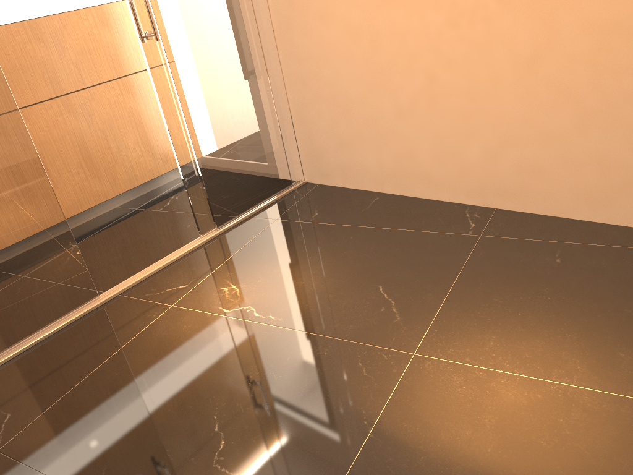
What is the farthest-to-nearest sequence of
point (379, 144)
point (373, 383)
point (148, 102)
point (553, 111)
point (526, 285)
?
point (148, 102) → point (379, 144) → point (553, 111) → point (526, 285) → point (373, 383)

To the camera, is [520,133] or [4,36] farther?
[4,36]

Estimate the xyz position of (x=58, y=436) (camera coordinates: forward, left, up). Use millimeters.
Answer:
(2131, 1003, -775)

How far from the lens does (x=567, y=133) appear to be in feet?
8.89

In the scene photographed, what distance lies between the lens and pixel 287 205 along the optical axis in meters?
3.78

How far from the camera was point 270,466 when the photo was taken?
5.95 ft

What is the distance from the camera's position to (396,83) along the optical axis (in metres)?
3.21

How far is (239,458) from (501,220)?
192 centimetres

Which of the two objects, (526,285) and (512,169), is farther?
(512,169)

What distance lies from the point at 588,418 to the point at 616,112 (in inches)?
58.3

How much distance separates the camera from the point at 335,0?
322 cm

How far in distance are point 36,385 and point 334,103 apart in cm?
235

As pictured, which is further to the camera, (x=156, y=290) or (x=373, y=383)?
(x=156, y=290)

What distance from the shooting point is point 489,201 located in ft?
10.4

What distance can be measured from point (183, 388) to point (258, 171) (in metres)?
1.84

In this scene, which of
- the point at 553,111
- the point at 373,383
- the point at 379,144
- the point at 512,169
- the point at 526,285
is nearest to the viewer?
the point at 373,383

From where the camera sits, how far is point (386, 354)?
2204 millimetres

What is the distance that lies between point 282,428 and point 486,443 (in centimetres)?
69

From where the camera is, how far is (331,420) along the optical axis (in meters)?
1.95

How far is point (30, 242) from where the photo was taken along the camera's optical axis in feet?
8.88

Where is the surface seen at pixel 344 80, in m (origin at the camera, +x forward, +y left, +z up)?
(3.45, -0.18, 0.99)

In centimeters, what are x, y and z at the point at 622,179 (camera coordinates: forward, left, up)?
(264, -147, 28)

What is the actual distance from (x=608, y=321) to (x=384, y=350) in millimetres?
877
